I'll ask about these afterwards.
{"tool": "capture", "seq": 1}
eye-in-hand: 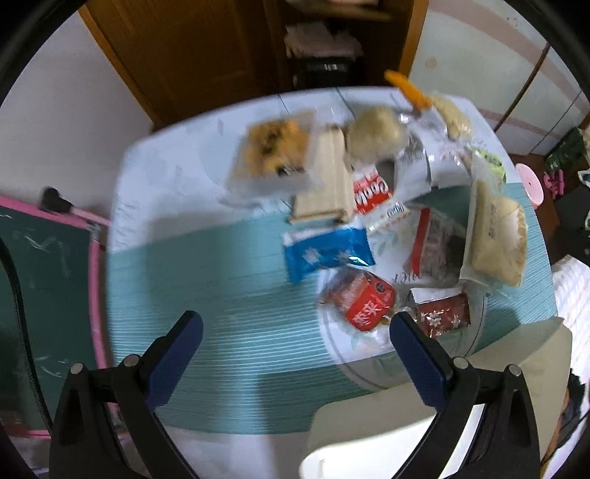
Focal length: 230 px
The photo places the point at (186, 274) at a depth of 223mm.
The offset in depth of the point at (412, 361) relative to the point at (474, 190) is -87mm.
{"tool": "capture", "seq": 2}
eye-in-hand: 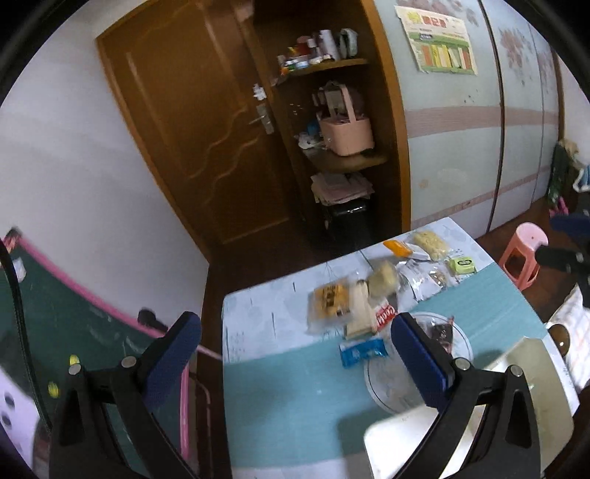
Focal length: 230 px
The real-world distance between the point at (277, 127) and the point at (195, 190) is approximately 660mm.
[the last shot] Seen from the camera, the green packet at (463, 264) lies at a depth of 396mm.
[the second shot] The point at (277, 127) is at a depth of 1192mm.
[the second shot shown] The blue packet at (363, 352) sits 347mm from the camera.
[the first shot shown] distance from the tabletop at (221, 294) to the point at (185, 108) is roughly 1465mm
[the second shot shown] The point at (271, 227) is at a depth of 1612mm.
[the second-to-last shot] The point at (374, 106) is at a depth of 270mm.
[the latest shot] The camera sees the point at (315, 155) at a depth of 1023mm.
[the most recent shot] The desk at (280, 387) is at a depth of 358mm.
